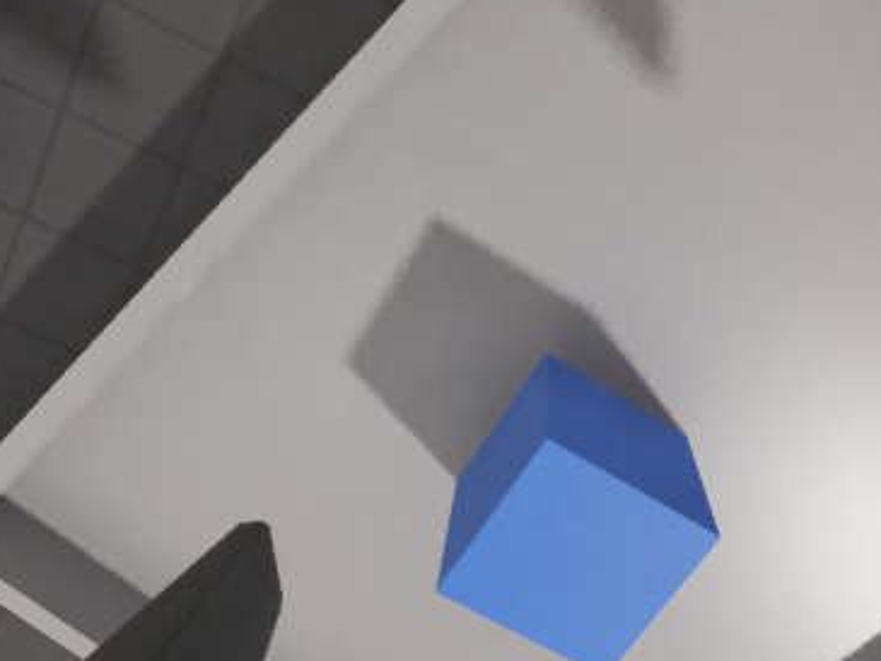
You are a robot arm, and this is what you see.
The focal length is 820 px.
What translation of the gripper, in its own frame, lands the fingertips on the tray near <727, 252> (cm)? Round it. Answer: right 3, up 2 and forward 8
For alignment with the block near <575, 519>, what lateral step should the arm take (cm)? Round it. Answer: left 1
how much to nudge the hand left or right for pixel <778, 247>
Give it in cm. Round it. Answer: right 4
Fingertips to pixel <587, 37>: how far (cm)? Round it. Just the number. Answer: 10
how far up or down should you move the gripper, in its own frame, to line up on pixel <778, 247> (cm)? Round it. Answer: up 2
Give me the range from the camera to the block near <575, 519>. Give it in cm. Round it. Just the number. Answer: 16
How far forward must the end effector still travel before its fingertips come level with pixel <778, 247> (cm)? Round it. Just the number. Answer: 8
